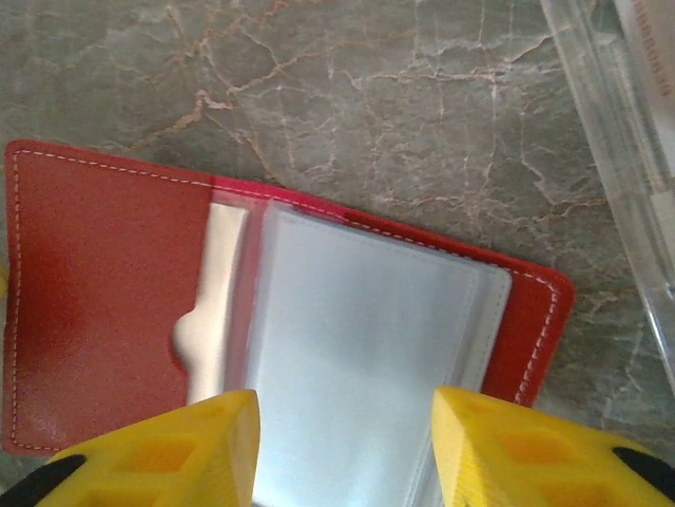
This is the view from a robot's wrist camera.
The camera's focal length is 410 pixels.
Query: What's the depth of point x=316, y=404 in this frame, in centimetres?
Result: around 12.0cm
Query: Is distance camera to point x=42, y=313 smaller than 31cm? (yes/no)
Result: yes
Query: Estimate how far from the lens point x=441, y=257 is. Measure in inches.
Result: around 4.0in
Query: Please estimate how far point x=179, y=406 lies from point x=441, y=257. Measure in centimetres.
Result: around 9.7cm
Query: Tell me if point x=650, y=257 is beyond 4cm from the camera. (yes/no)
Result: yes
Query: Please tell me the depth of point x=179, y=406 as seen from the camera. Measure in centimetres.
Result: around 13.3cm
